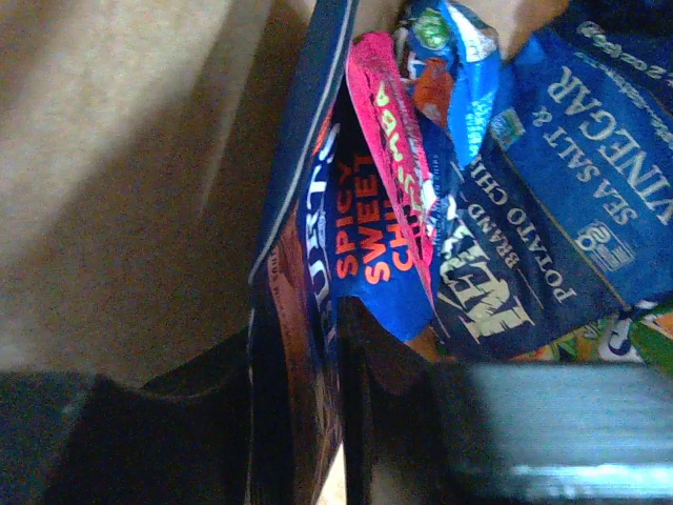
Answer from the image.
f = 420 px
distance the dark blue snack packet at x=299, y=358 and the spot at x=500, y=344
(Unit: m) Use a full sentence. A string stretched from the dark blue snack packet at x=299, y=358 to the spot at x=500, y=344 would measure 0.181 metres.
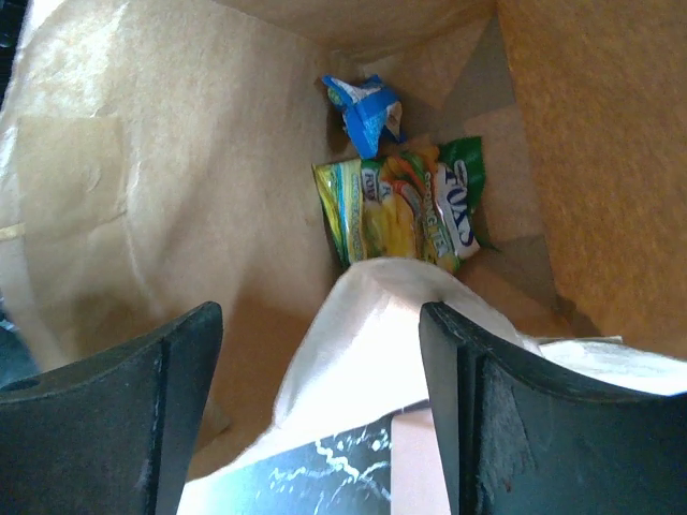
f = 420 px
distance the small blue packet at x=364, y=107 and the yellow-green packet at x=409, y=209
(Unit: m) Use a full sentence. A string stretched from the small blue packet at x=364, y=107 to the yellow-green packet at x=409, y=209 would measure 0.085 metres.
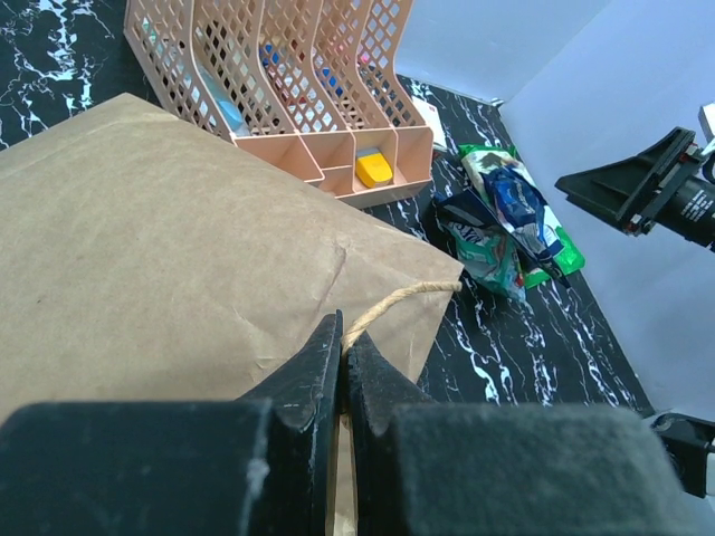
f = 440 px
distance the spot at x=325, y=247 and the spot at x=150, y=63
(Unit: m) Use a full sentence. A string stretched from the spot at x=325, y=247 to the spot at x=150, y=63 would measure 0.456 metres.
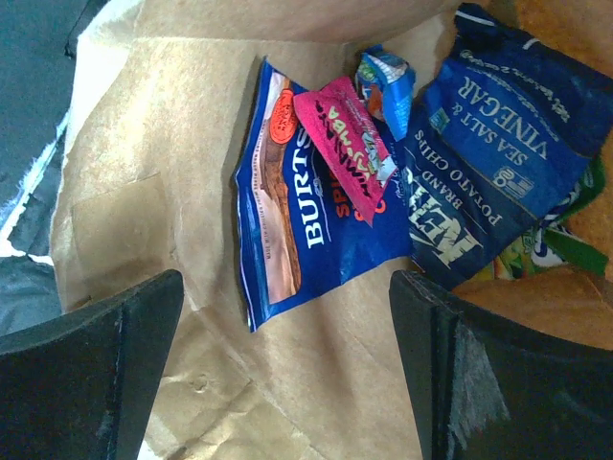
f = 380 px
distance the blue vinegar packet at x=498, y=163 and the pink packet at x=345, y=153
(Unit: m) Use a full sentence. A string stretched from the blue vinegar packet at x=498, y=163 to the pink packet at x=345, y=153 would measure 0.130 metres.
